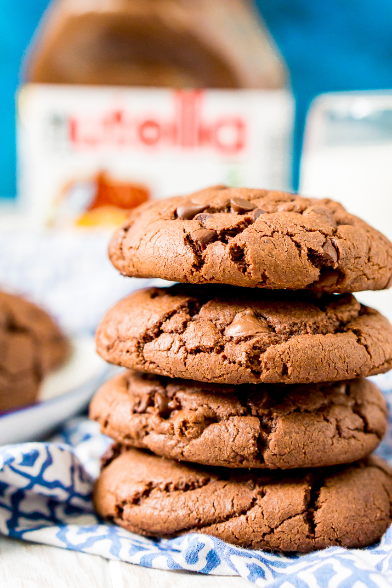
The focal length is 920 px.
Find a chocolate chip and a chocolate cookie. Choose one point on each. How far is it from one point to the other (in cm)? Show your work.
Chocolate chip: pixel (246, 325), depth ≈ 24.7 cm
Chocolate cookie: pixel (243, 421), depth ≈ 25.3 cm
Offset across the image ≈ 2.7 cm
Depth offset = 25.3 − 24.7 = 0.6 cm
Total distance = √(offset across the image² + depth offset²) = √(2.7² + 0.6²) = 2.8 cm
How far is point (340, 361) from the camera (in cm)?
24.7
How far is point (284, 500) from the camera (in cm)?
25.4
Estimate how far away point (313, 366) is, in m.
0.245
